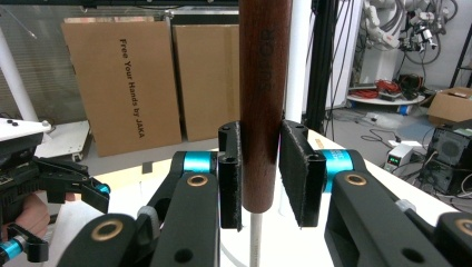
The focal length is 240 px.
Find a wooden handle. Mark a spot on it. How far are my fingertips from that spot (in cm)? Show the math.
Where the fingertips would meet: pixel (255, 151), depth: about 11.2 cm
Wooden handle: pixel (264, 13), depth: about 8.5 cm
Forward = object depth - fingertip depth = 8.5 - 11.2 = -2.7 cm
Right of the fingertips: about 0.1 cm
Down from the fingertips: about -5.1 cm
Distance = sqrt(forward^2 + right^2 + down^2) = sqrt((-2.7)^2 + 0.1^2 + (-5.1)^2) = 5.8 cm
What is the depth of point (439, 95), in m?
2.14
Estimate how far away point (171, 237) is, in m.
0.05
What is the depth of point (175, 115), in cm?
195.5
